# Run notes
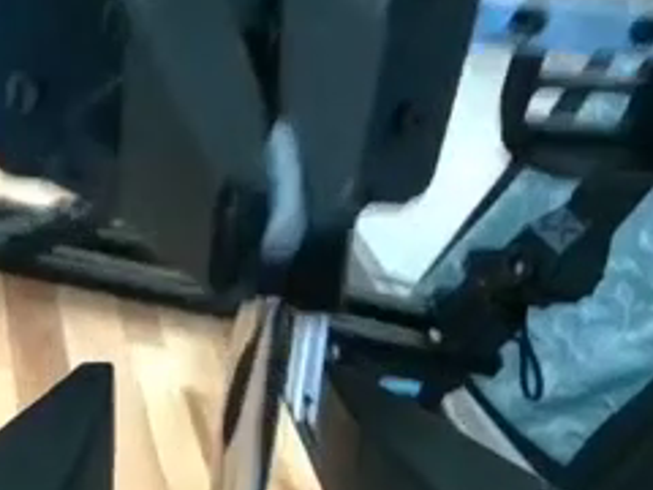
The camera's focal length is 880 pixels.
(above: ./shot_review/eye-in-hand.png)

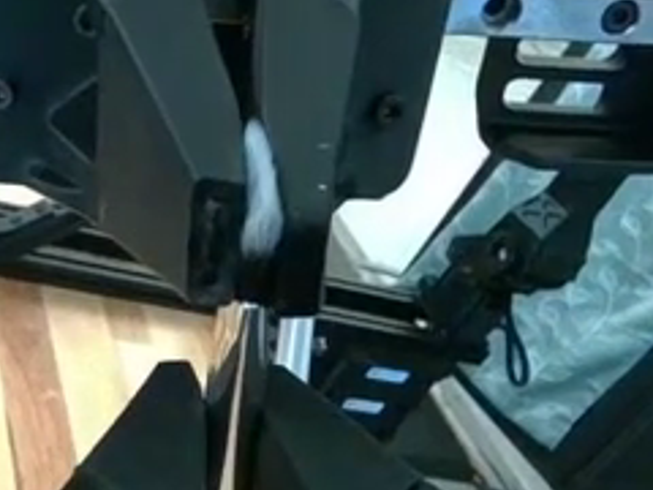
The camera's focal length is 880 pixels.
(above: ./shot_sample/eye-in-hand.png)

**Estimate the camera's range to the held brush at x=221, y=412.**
0.093 meters

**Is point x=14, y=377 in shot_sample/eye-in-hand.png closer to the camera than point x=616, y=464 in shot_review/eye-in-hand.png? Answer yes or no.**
Yes

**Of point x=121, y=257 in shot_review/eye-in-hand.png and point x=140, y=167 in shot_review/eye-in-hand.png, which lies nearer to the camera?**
Point x=140, y=167 in shot_review/eye-in-hand.png

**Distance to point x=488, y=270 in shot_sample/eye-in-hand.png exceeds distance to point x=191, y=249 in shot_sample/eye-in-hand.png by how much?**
0.789 meters

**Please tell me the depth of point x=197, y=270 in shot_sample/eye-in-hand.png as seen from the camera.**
0.089 meters

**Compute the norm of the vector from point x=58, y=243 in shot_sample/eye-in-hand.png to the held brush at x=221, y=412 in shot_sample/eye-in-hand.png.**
0.622 meters

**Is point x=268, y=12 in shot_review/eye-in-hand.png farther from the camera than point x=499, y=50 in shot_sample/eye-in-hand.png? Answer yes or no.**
No

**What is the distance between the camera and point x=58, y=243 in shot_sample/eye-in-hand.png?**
0.680 meters

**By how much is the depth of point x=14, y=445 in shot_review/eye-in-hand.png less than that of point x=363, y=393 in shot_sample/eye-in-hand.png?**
0.783 meters

